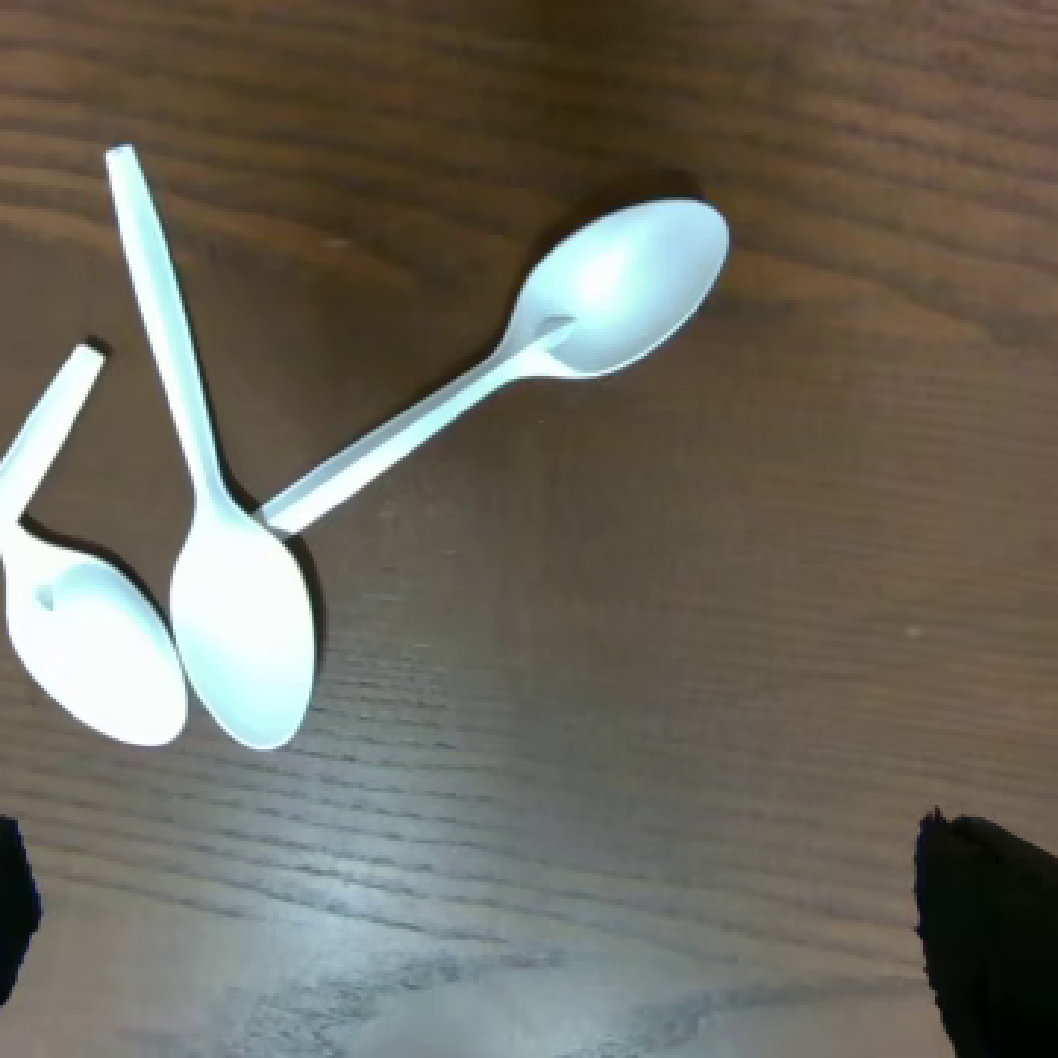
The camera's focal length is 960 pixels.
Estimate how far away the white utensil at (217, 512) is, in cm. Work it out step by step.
True span: about 16.8 cm
Endpoints: (133, 150), (273, 748)
Span in pixels = sqrt((273 - 133)^2 + (748 - 150)^2) = 614 px
Distance from the camera = focal length * true span / span in pixels = 960 * 16.8 / 614 = 26.3 cm
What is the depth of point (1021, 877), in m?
0.078
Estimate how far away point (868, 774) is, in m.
0.268
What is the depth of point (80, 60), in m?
0.261
